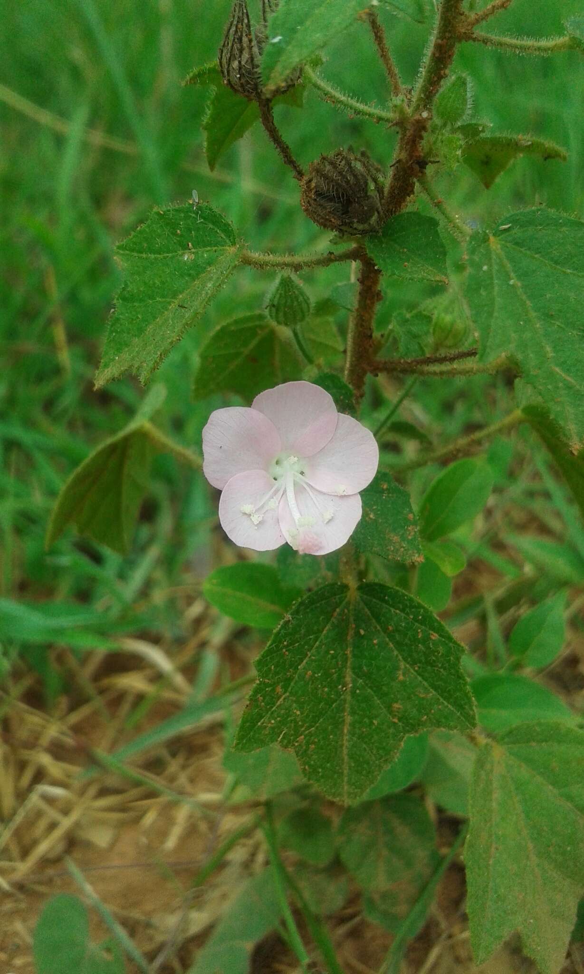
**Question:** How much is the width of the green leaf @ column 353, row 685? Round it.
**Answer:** 5 cm wide.

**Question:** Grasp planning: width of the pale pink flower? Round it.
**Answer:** Roughly 4 cm.

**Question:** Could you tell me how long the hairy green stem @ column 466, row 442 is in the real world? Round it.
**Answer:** I'd say 3 cm.

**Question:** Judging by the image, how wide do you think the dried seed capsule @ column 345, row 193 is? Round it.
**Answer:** Somewhere near 2 cm.

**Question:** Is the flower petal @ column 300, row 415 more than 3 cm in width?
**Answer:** no

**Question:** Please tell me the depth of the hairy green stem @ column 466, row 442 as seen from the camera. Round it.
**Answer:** 29 cm, roughly.

